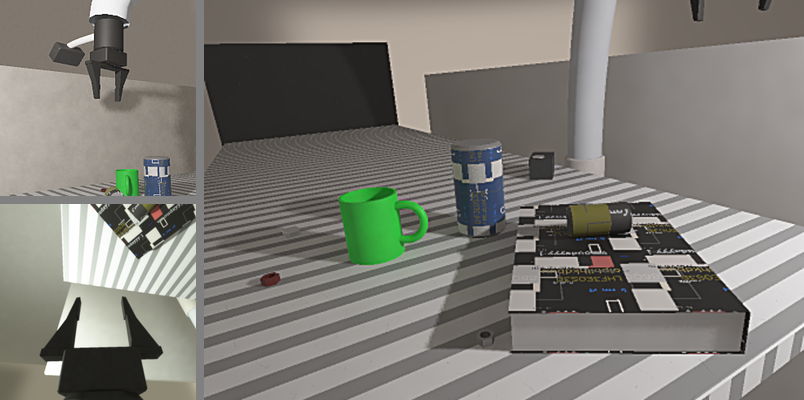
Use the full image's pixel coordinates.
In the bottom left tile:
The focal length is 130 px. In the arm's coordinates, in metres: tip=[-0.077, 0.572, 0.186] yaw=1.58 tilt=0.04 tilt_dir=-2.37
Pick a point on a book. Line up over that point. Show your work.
Book: at (158, 221)
Spot straight below the gripper: (103, 230)
Offset right in the image ≈ 0.120 m
Offset up in the image ≈ 0.031 m
Image right, in the arm's axes = (cos(yaw), sin(yaw)) = (cos(1.58), sin(1.58)) = (-0.009, 1.000)
Image up, in the arm's axes = (-sin(yaw), cos(yaw)) = (-1.000, -0.009)
Move = offset right × image right + offset up × image up = 0.120 × (-0.009, 1.000) + 0.031 × (-1.000, -0.009) = (-0.032, 0.120) m
Goal = tip + move = (-0.077, 0.572) + (-0.032, 0.120) = (-0.109, 0.692) m
Length of the move = √((-0.032)² + 0.120²) = 0.124 m
Lined up before the move (within 0.02 m)? 0.124 ≥ 0.02, so no
